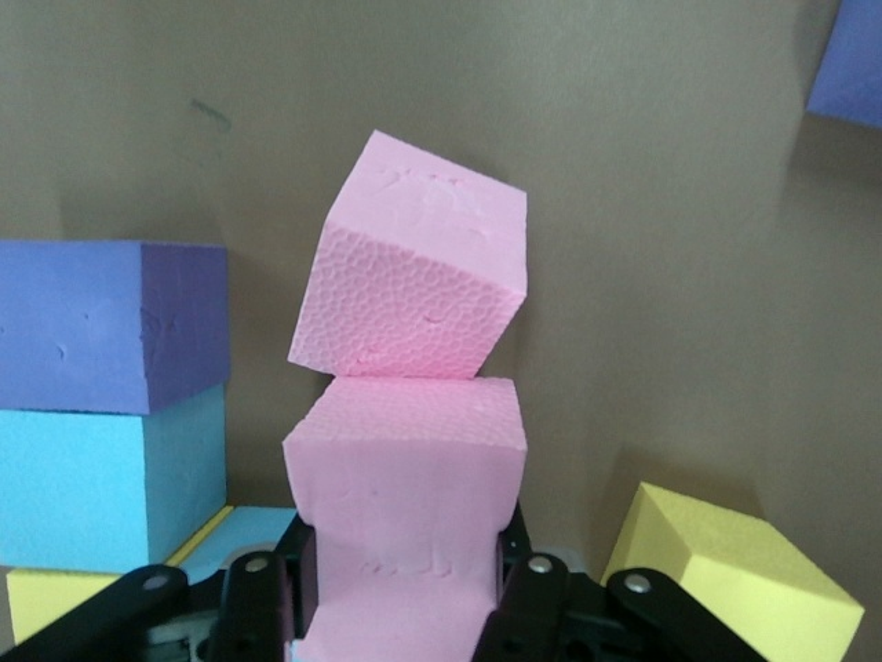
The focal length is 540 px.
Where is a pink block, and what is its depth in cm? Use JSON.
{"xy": [418, 286], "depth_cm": 14.9}
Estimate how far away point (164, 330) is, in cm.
19.1
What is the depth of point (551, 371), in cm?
23.2
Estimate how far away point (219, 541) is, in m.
0.223
